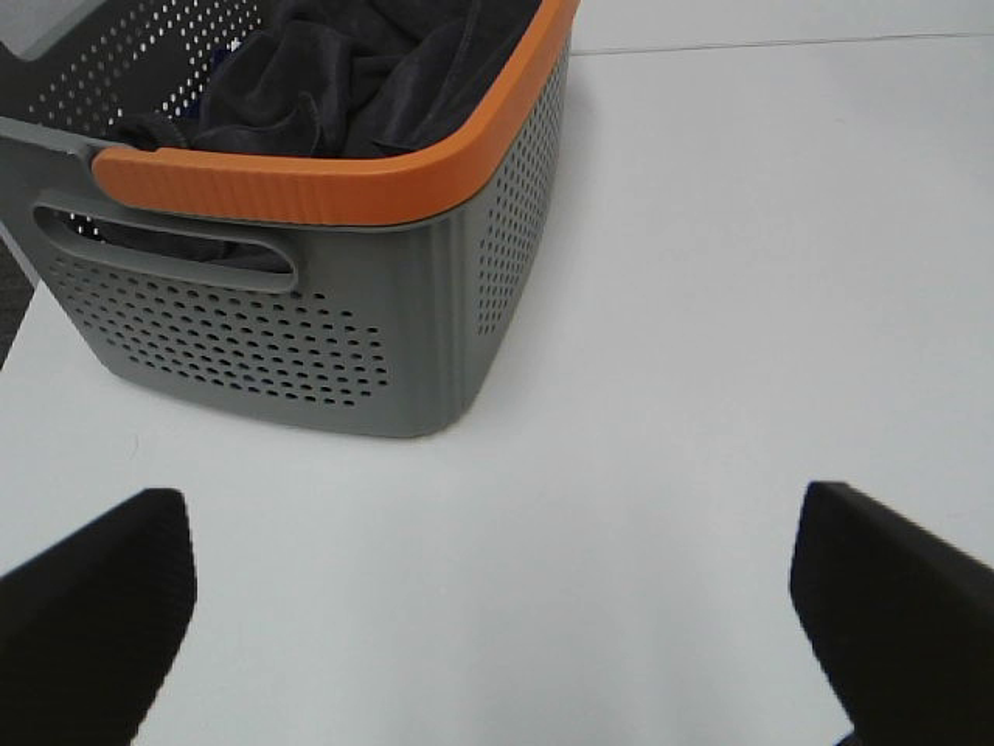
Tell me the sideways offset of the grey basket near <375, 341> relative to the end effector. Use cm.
Approximately 5.1 centimeters to the left.

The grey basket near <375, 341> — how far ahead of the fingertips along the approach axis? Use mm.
227 millimeters from the fingertips.

